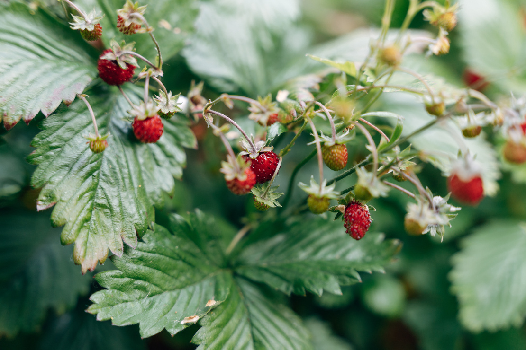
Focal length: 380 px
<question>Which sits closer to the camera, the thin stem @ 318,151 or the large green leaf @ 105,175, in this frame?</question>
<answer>the thin stem</answer>
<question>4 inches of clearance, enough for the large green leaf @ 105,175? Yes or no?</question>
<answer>yes</answer>
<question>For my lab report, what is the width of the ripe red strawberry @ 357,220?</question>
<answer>about 0.4 inches</answer>
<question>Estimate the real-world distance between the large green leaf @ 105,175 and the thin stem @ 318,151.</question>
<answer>about 3.3 inches</answer>
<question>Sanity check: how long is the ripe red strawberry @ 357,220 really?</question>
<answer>about 0.5 inches</answer>
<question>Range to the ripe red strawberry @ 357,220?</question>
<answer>about 4.9 inches</answer>
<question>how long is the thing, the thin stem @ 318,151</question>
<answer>about 1.0 inches</answer>
